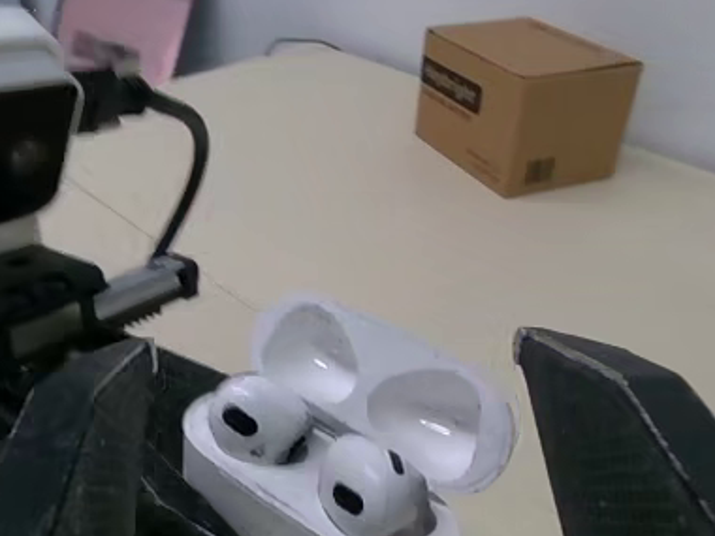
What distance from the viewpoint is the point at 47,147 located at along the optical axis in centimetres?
17.1

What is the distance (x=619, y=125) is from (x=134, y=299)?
19.06 inches

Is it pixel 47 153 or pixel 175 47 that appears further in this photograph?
pixel 175 47

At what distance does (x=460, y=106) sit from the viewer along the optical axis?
24.07 inches

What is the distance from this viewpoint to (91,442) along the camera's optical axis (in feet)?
0.23

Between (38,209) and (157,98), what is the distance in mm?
53

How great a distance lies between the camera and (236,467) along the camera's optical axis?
0.389 ft

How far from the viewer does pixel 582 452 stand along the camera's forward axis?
8.7cm

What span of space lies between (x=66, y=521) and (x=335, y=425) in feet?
0.21

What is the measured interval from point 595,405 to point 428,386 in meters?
0.04

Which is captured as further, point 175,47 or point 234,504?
point 175,47

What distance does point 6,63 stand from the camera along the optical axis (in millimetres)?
155

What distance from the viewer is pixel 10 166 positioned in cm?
16.5

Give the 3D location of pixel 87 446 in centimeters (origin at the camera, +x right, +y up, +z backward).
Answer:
(-2.6, -1.7, -6.9)

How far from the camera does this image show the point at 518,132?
56.9 centimetres

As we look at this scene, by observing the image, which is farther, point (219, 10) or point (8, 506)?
point (219, 10)

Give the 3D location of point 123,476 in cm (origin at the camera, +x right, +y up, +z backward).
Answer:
(-2.7, -2.4, -8.1)

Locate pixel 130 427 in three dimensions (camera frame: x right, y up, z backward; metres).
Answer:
(-0.028, -0.019, -0.087)

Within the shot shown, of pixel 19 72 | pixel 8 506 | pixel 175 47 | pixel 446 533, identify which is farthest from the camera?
pixel 175 47

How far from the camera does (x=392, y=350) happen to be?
0.12m

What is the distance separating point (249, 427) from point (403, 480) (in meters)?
0.03

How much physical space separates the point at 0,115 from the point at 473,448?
0.395ft

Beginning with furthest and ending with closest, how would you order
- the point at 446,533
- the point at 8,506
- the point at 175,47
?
the point at 175,47 → the point at 446,533 → the point at 8,506
